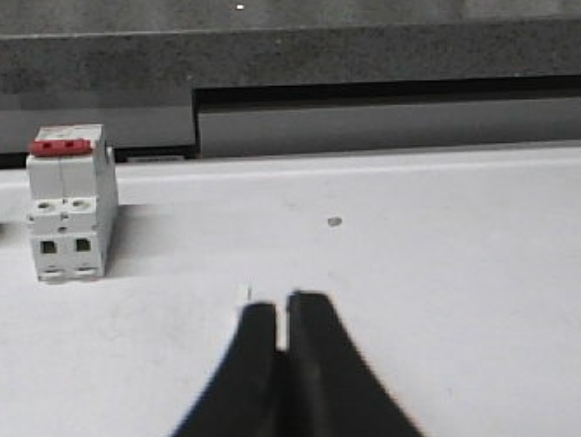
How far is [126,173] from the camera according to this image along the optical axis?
0.570 metres

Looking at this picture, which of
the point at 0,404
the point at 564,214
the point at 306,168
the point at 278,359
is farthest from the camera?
the point at 306,168

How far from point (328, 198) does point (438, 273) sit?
9.8 cm

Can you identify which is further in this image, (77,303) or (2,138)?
(2,138)

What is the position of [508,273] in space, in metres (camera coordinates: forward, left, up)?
(0.466, -0.116, -0.029)

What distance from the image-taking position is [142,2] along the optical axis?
592 mm

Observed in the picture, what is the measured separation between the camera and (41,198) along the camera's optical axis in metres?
0.451

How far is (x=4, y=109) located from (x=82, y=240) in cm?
16.0

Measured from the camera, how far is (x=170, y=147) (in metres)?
0.590

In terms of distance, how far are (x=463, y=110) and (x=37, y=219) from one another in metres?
0.298

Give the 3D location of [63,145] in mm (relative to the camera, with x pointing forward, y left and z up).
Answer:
(447, 119, 38)

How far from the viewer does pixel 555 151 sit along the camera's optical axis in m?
0.587

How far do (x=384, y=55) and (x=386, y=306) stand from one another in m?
0.184

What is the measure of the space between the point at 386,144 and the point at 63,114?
0.221 metres

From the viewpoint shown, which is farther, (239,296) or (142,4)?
(142,4)

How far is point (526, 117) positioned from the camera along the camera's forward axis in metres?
0.594

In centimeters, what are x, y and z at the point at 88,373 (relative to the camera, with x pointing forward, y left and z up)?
(40.5, 9.3, -7.0)

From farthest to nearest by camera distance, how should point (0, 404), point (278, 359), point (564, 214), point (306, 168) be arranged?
point (306, 168), point (564, 214), point (0, 404), point (278, 359)

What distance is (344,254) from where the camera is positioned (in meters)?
0.483

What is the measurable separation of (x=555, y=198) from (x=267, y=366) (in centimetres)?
46.9

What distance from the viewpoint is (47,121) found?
570 mm

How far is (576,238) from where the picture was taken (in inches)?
19.43

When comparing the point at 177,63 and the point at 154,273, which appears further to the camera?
the point at 177,63
